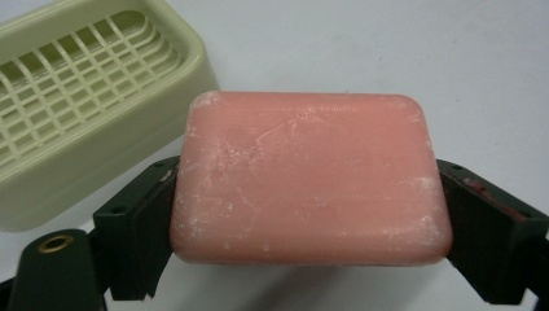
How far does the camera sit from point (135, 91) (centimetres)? Approx. 13.7 cm.
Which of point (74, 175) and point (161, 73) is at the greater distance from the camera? Point (161, 73).
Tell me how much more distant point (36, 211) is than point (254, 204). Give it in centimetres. Approx. 4.7 cm.
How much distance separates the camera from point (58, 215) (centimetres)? Approx. 12.7 cm.
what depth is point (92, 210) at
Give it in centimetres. Approx. 12.8 cm.
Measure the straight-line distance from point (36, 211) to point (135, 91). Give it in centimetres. Approx. 6.7 cm.
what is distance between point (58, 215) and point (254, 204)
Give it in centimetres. Approx. 10.9 cm.
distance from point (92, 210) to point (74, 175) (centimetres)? Approx. 1.9 cm.
